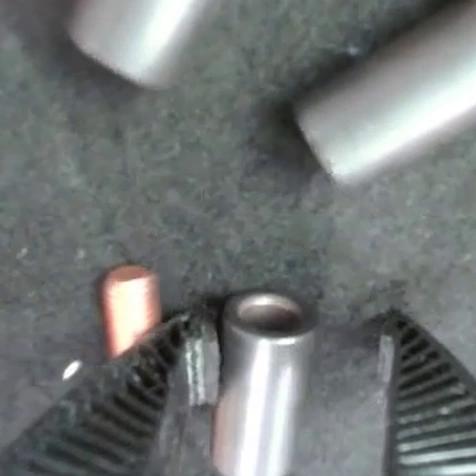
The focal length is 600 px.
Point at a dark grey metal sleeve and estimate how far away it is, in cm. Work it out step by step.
Location: (439, 83)
Opposite edges: (397, 43), (452, 136)
Apparent size = sqrt((452 - 397)^2 + (136 - 43)^2) = 108 px
Actual size ≈ 1.9 cm
Distance = focal length * actual size / apparent size = 600 * 1.9 / 108 = 10.6 cm
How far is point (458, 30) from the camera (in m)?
0.103
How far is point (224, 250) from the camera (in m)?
0.136
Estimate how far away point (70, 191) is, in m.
0.127
